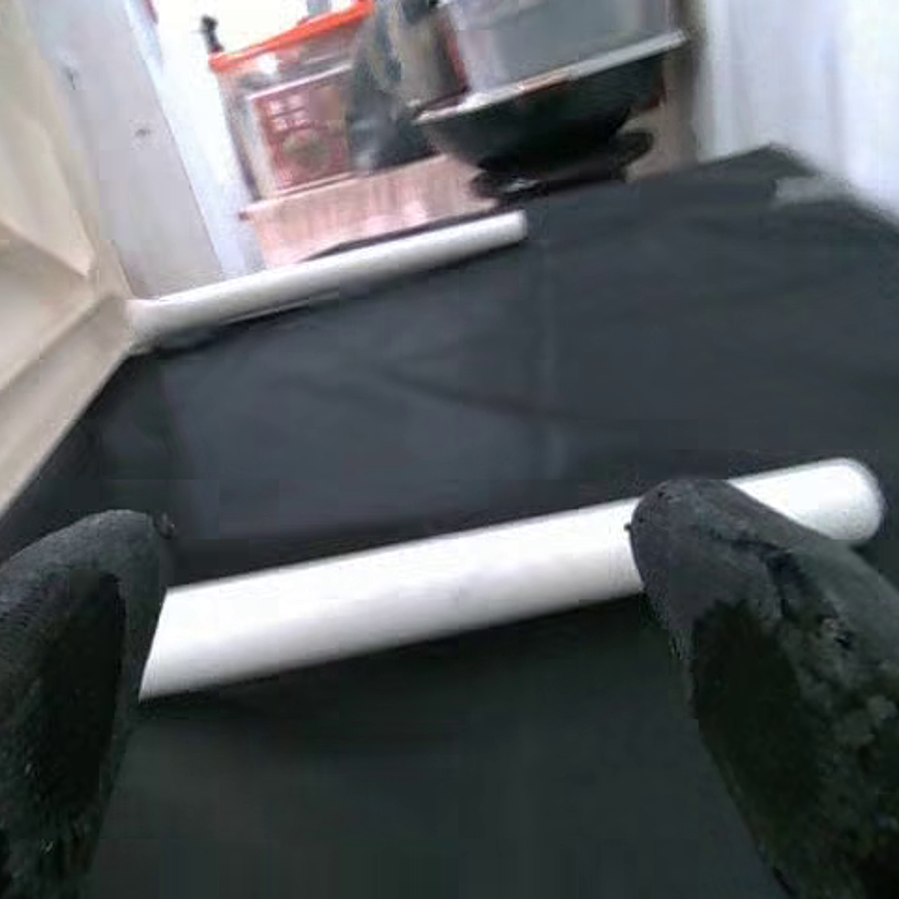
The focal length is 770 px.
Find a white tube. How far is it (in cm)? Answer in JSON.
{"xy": [308, 281], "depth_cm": 68.3}
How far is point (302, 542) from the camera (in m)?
0.34
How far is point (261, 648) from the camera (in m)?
0.24
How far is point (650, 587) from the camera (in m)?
0.10
